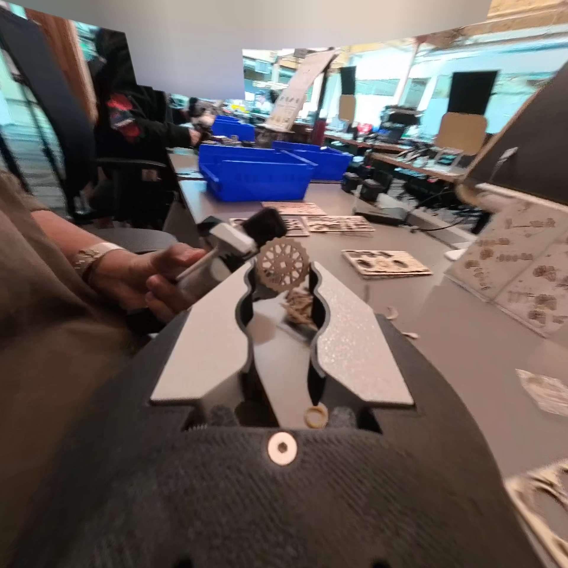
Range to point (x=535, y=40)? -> Around 459.4 cm.
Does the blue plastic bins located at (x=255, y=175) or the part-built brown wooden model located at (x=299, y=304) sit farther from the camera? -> The blue plastic bins.
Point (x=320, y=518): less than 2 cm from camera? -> No.
